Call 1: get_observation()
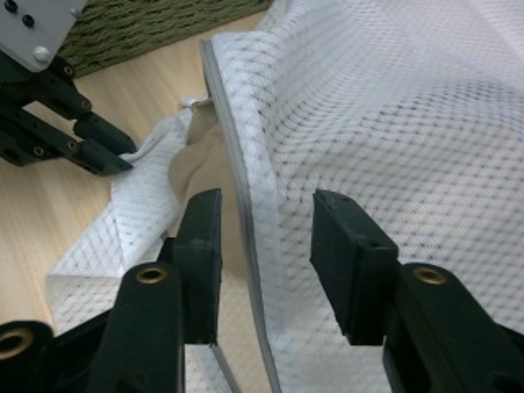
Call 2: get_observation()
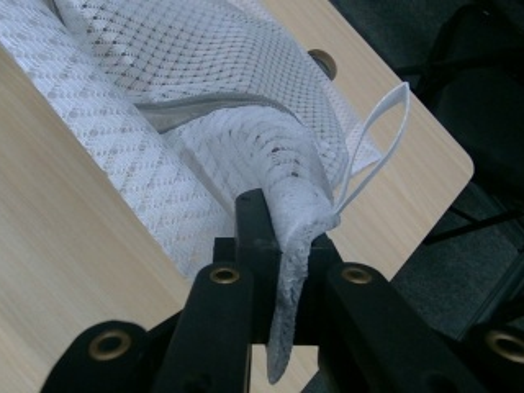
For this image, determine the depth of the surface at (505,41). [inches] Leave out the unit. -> 34.5
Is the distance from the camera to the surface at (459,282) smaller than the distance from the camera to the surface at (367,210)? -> no
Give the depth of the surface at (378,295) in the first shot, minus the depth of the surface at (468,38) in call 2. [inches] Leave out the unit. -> -30.4
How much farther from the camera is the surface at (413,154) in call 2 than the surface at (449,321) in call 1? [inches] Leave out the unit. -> 16.5
